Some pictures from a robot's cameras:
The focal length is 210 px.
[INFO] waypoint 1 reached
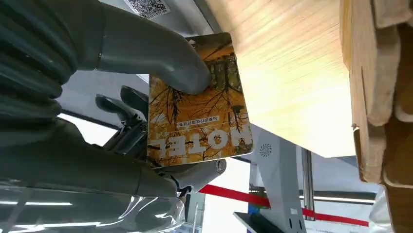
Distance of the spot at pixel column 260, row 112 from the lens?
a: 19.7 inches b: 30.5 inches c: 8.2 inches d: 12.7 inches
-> d
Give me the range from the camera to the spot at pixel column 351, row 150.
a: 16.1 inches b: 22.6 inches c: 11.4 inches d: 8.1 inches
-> a
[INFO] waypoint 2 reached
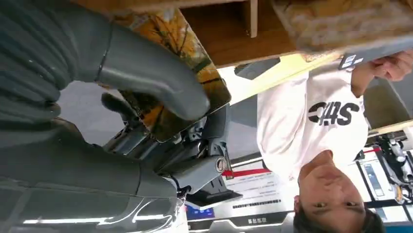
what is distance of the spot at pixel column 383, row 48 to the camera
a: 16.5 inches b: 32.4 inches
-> a
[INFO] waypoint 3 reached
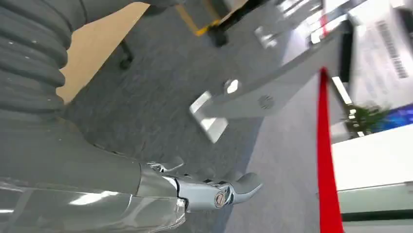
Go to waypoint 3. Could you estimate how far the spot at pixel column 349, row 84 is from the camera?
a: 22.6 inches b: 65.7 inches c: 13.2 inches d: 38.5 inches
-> d
